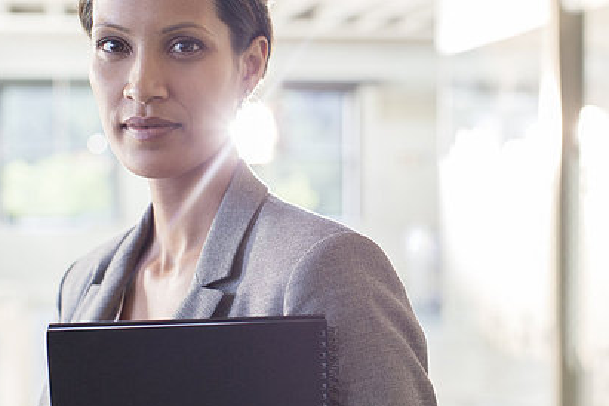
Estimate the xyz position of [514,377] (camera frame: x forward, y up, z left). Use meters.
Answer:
(4.02, -0.78, -0.94)

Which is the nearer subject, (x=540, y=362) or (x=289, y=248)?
(x=289, y=248)

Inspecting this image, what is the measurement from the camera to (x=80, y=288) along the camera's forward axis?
88 centimetres

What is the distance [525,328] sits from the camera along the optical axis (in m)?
3.86

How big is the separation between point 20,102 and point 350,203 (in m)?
3.04

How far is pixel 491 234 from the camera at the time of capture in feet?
13.9

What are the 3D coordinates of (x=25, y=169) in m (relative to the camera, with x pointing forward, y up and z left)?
(7.81, 0.29, 2.39)

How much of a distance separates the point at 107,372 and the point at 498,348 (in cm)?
372

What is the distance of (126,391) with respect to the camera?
2.24ft

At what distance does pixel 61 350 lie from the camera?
68 centimetres

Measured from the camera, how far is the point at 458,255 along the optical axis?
4.69 meters

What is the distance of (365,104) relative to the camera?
8.19 meters

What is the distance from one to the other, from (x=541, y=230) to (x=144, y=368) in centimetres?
312

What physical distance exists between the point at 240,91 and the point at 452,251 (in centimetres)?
412

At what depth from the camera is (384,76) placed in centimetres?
807

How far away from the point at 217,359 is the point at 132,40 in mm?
262

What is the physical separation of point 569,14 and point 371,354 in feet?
9.74

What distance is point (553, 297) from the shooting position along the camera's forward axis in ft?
11.4

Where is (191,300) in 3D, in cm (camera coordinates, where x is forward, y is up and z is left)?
(75, -8, 9)

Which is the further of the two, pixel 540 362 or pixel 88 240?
pixel 88 240

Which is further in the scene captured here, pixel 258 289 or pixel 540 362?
pixel 540 362

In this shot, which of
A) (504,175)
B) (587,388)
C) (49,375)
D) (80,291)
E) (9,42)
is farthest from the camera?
(9,42)

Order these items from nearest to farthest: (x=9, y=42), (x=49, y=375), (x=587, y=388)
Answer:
(x=49, y=375) → (x=587, y=388) → (x=9, y=42)
